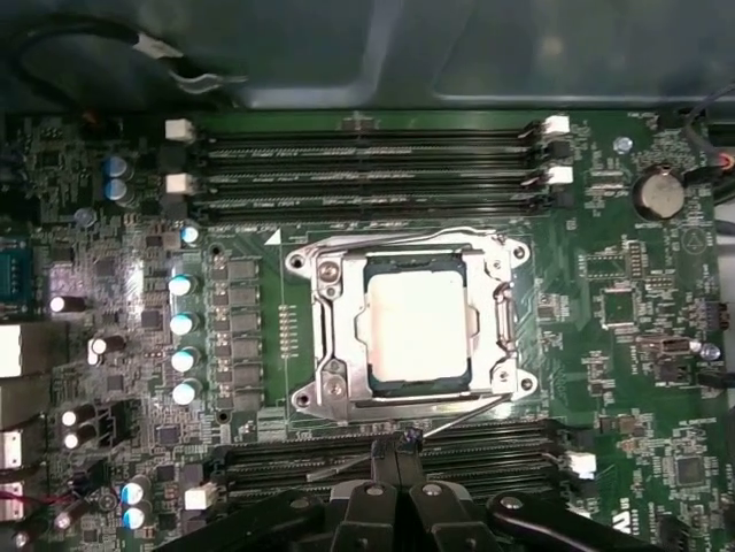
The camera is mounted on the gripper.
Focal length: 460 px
please estimate depth for pixel x=183, y=520
In cm, please. No need to be exact.
Answer:
17 cm
Can you estimate how far pixel x=250, y=208 is from pixel x=151, y=223? In cm, please. No need to be exact.
Answer:
4 cm
Looking at this photo, what's the depth of pixel x=250, y=208? In cm, please. No need to be exact.
Answer:
18 cm
Tell me the distance from the viewpoint to pixel x=192, y=360. In cm, please. No need to be exact.
Answer:
17 cm
